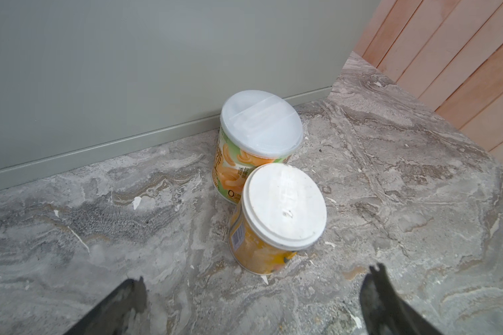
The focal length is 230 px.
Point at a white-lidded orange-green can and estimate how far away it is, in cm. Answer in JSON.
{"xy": [260, 131], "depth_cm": 18.7}
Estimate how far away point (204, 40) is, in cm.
20.6
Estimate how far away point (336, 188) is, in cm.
29.0
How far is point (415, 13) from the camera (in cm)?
55.3
